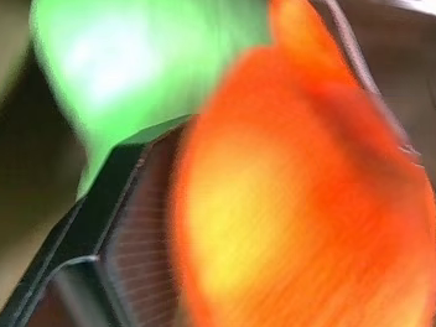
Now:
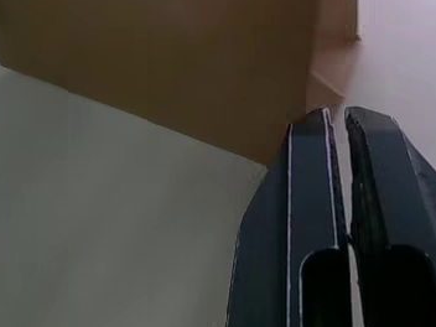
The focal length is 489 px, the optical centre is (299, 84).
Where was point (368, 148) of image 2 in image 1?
on the gripper
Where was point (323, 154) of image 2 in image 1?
on the gripper
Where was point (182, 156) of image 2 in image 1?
out of view
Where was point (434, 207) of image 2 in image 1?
on the gripper
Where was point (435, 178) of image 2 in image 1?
on the gripper
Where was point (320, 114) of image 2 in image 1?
on the gripper
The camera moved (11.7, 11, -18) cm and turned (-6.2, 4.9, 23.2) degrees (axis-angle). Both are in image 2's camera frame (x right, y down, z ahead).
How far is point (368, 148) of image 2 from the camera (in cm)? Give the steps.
Match in image 1: it moves with the camera, so can't triangulate
Depth by eye ≈ 7.7 cm
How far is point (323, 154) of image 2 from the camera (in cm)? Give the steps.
Match in image 1: it moves with the camera, so can't triangulate
Depth by eye ≈ 7.7 cm
